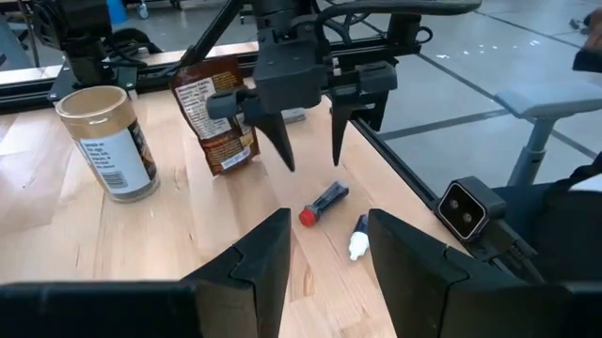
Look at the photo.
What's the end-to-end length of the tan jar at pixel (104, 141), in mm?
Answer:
120
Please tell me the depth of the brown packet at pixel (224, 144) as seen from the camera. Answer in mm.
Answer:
317
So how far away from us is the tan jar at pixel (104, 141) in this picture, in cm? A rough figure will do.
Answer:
28
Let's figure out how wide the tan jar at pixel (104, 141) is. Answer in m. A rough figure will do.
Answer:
0.06
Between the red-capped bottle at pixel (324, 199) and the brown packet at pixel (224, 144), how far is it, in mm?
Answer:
120
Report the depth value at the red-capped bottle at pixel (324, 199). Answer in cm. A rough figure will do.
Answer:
33
